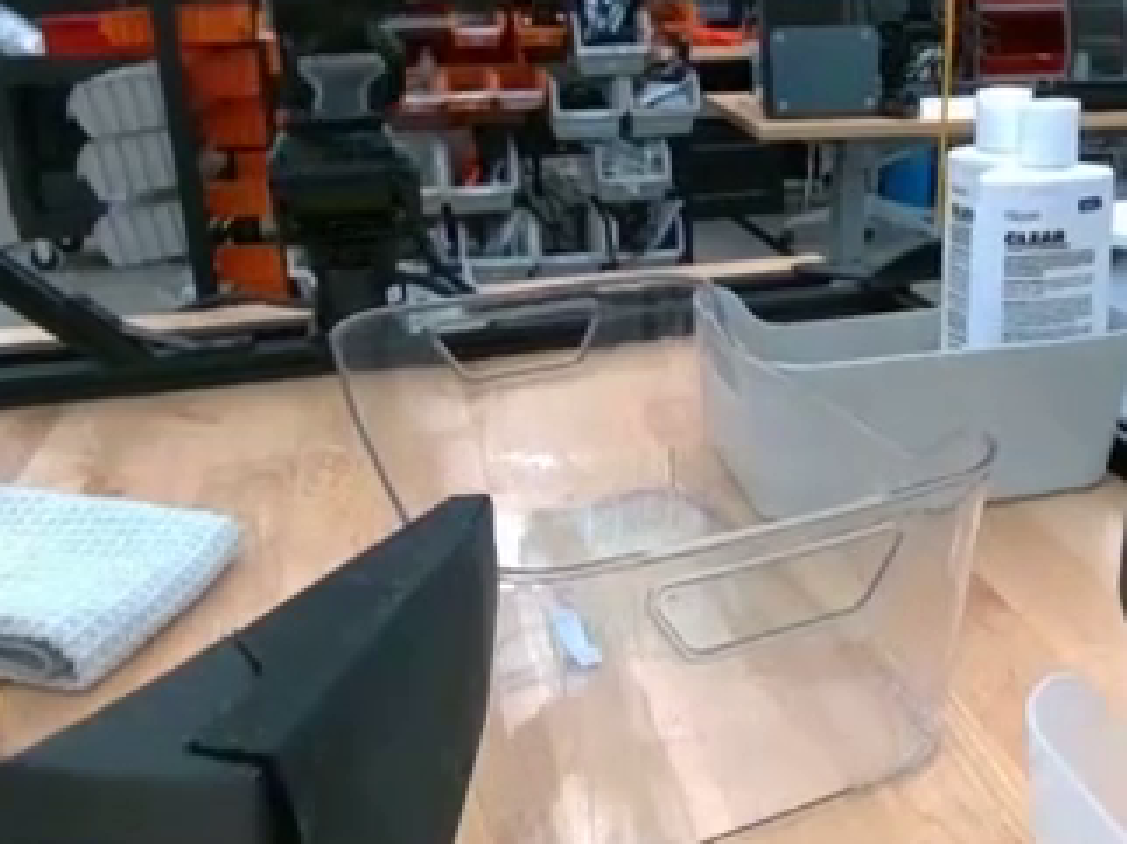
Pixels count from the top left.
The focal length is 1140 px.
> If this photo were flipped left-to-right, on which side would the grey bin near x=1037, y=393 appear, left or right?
left
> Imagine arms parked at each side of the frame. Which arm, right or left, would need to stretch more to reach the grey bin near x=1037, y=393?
left
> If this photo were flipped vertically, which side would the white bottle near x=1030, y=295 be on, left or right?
right
